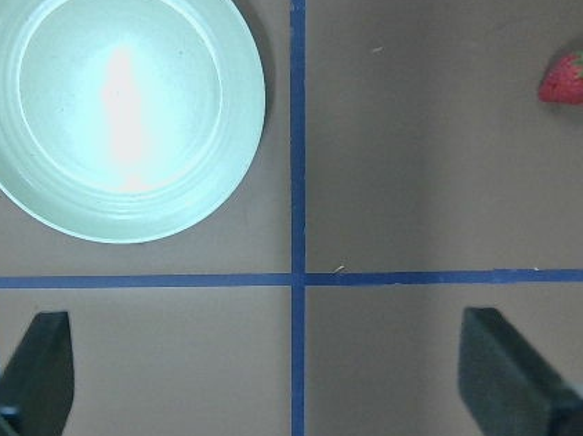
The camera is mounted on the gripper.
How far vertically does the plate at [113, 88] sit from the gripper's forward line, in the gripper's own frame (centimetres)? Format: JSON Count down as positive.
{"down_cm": -3.3}
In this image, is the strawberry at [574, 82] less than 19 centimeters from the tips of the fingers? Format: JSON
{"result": false}
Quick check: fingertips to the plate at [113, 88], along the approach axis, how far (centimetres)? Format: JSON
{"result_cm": 28.1}
